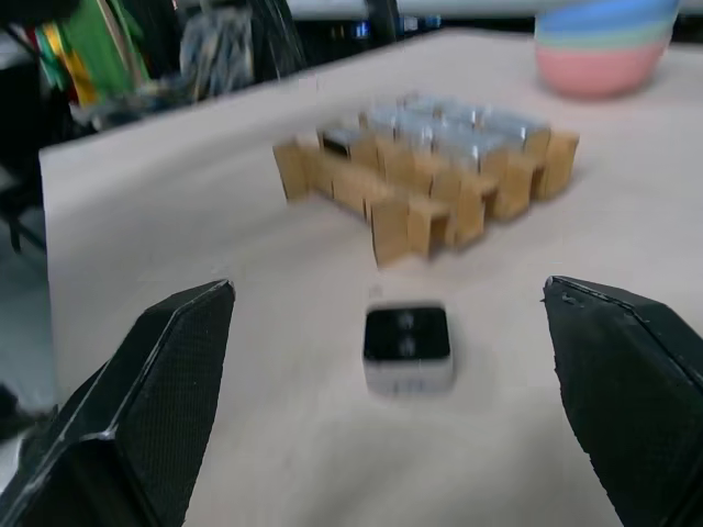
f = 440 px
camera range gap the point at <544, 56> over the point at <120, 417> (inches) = 16
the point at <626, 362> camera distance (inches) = 3
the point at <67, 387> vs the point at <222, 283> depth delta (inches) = 5
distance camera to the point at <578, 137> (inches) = 12
